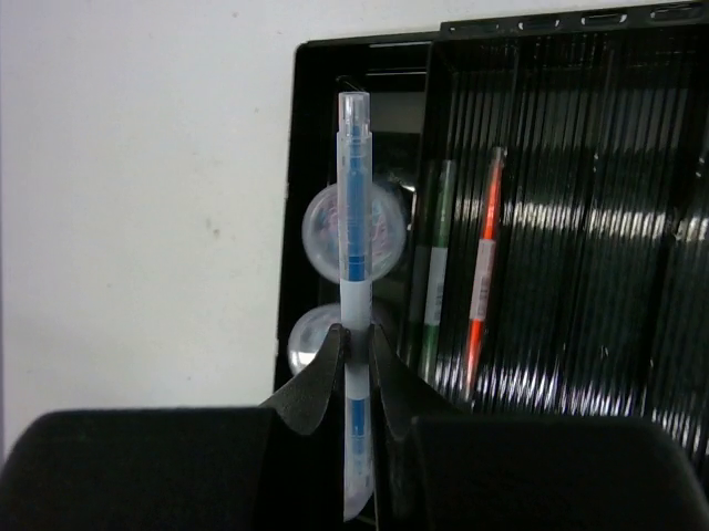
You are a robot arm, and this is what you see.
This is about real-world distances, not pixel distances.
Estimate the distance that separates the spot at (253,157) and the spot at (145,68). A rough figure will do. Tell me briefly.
The distance is about 135 millimetres.
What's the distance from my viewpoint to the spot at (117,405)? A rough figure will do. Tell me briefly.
It's roughly 419 millimetres from the lens.
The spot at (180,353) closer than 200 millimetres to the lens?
No.
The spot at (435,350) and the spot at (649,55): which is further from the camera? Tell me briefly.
The spot at (435,350) sits farther back.
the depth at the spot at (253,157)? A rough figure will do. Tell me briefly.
About 326 millimetres.
